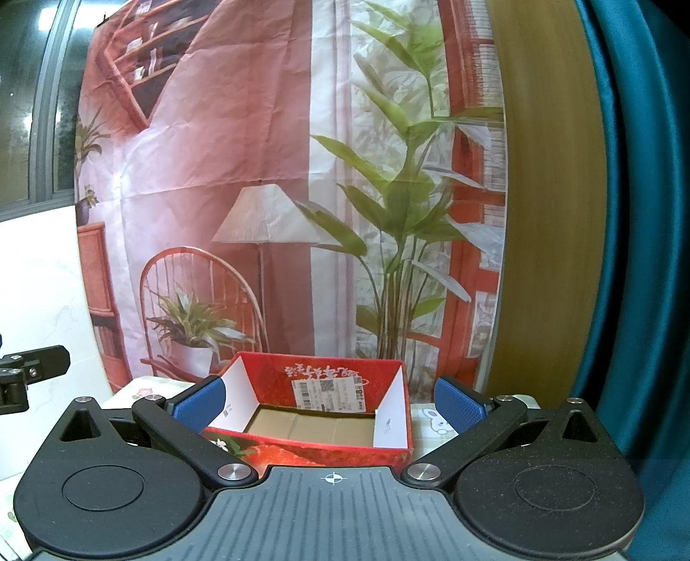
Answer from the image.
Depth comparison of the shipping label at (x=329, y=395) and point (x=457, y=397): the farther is the shipping label at (x=329, y=395).
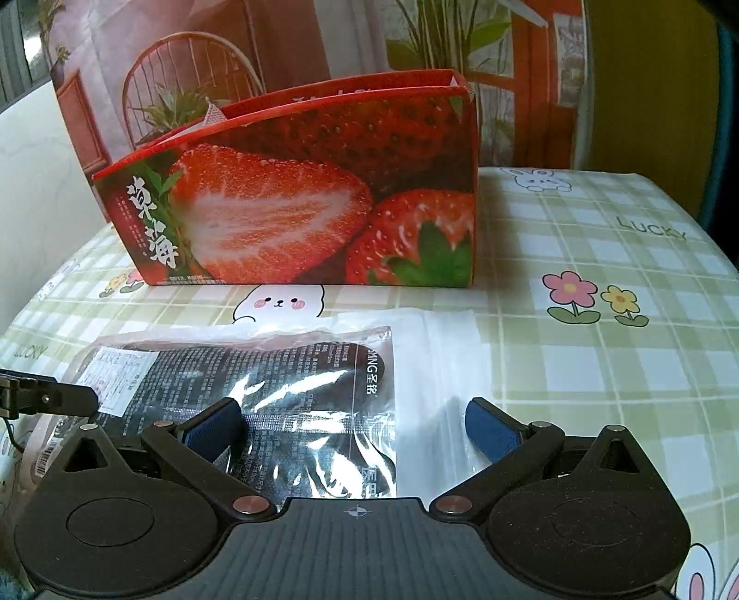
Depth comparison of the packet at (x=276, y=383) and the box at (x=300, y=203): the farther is the box.
